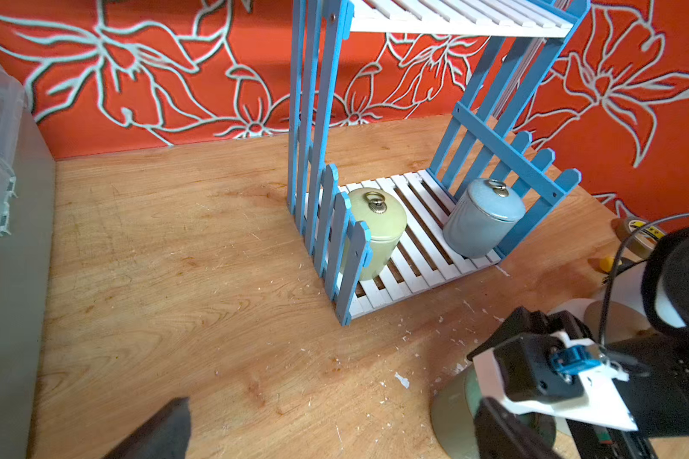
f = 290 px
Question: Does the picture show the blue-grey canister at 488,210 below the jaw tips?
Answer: No.

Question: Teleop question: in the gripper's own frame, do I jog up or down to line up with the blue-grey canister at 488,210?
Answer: The gripper should go down.

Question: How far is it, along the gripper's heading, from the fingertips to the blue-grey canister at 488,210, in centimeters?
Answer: It's 29.7cm.

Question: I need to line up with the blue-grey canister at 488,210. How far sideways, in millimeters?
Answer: Should be 210mm right.

